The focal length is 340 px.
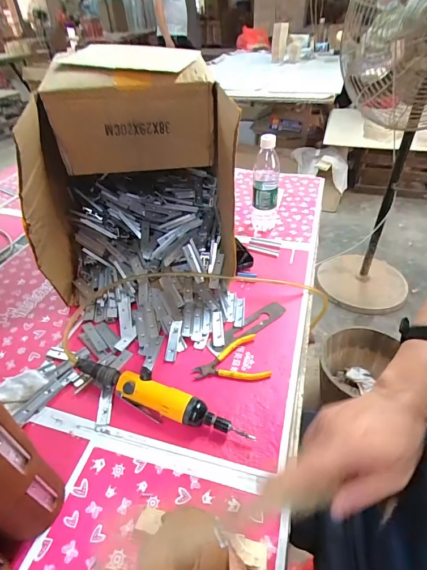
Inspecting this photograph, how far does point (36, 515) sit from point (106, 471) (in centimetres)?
9.1

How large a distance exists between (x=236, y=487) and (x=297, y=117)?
2201 millimetres

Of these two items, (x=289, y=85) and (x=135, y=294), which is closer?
(x=135, y=294)

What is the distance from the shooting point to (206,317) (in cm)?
63.9

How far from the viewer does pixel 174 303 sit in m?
0.656

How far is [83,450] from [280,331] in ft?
1.197

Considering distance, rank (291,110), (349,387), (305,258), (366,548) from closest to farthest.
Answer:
(366,548) → (305,258) → (349,387) → (291,110)

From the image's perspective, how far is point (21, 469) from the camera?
340mm

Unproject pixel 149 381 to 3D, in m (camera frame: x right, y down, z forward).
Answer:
(-0.096, 0.144, 0.503)

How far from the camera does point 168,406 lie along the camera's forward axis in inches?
19.03

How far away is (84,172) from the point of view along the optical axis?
0.624 m

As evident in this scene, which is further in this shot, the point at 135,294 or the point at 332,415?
the point at 135,294

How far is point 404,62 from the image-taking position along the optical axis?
39.08 inches

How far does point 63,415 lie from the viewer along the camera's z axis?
1.670 feet

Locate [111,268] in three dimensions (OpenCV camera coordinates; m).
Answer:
(-0.213, -0.035, 0.702)

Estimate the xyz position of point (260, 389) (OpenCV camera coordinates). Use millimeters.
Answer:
(74, 163, 526)

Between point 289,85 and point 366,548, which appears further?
point 289,85

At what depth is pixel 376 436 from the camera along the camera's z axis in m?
0.319

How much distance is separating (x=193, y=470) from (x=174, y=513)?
4.83 inches

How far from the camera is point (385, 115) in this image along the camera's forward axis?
1032 mm

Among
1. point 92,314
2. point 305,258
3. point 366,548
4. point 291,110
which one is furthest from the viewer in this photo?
point 291,110

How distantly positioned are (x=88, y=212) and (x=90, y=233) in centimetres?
5.0

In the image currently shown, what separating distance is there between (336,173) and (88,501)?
76.33 inches
